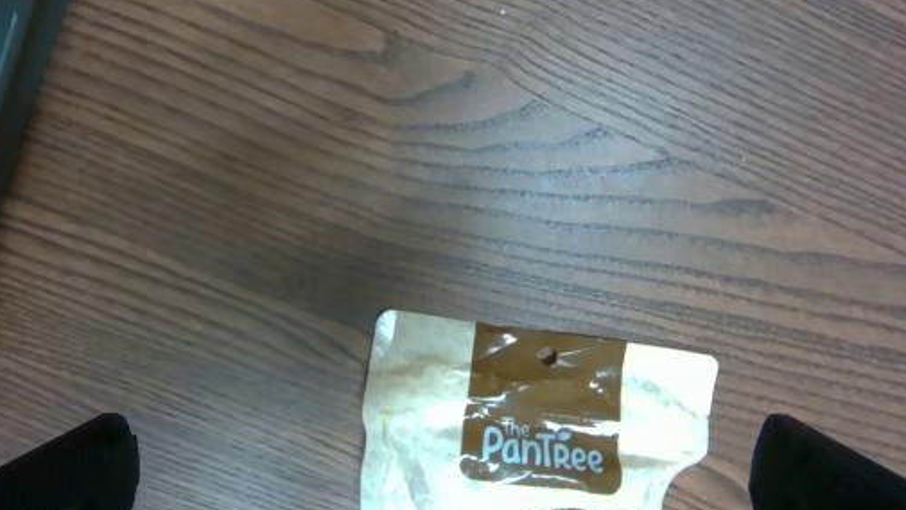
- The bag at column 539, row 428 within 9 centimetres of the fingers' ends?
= no
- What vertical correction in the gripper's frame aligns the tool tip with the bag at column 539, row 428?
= down by 12.3 centimetres
